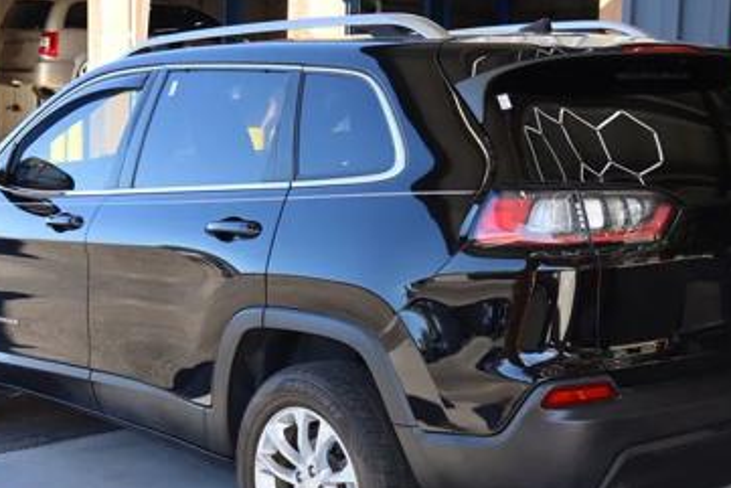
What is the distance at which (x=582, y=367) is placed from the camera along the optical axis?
3.25m

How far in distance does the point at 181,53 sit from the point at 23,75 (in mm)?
15055

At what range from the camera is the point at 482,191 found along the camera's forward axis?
337 centimetres

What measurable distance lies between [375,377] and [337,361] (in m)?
0.30

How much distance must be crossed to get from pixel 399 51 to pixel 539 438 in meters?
1.26

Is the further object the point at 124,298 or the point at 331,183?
the point at 124,298

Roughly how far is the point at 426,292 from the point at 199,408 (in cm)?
121

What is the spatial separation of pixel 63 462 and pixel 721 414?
301 cm

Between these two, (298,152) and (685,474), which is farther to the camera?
(298,152)

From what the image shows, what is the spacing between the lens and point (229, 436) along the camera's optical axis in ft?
13.8

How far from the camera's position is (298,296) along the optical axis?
3.81 metres

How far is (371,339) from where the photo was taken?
355 centimetres

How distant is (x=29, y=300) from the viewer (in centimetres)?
516

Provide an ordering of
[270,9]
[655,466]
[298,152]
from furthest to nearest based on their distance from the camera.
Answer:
1. [270,9]
2. [298,152]
3. [655,466]

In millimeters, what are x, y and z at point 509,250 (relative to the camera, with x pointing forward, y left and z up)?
(3295, -381, -16)

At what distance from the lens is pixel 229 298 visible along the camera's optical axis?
408 cm

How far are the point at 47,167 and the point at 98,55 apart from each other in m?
10.2

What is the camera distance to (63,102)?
5.25m

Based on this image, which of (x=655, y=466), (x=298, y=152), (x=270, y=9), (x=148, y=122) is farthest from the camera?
(x=270, y=9)

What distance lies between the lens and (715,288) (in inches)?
138

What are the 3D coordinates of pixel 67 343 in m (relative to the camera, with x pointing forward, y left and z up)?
(4.96, 1.18, -0.39)

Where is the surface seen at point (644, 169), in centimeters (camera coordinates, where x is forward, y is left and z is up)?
(353, -80, 21)

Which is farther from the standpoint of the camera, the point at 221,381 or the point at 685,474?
the point at 221,381
